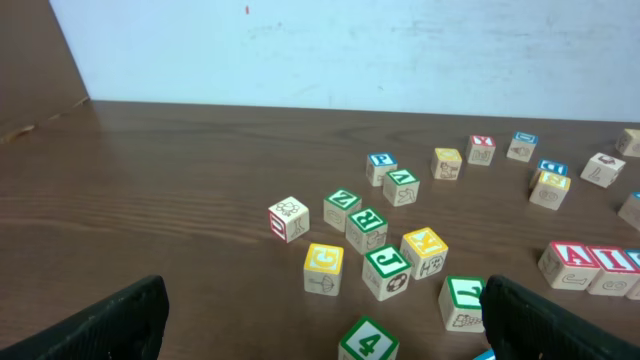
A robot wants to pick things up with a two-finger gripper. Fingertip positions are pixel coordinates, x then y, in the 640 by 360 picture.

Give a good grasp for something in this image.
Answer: [[253, 222], [325, 232]]

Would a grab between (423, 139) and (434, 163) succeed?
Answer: No

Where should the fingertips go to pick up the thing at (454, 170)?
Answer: [[423, 168], [464, 170]]

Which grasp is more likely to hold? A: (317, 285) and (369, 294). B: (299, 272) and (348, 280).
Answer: B

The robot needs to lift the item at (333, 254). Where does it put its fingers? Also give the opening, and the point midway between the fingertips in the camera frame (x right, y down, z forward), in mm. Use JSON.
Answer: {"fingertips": [[295, 270], [353, 280]], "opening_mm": 52, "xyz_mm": [1, 84, 287]}

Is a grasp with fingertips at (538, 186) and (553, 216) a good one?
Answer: No

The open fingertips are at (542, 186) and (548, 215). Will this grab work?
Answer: No

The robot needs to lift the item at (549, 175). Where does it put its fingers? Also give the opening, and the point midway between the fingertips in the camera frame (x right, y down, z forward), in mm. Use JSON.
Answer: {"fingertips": [[520, 183], [571, 195]], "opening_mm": 55, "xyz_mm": [271, 11, 392]}

